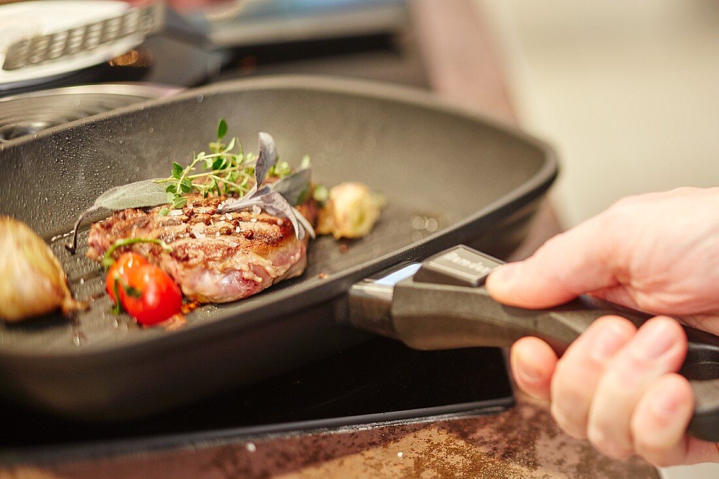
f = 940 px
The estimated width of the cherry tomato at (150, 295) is 1.1 inches.
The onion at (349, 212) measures 1.3 inches across.
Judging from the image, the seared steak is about 4.1 inches long.
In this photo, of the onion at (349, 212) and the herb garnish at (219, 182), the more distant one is the onion.
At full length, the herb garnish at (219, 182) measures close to 4.6 inches.
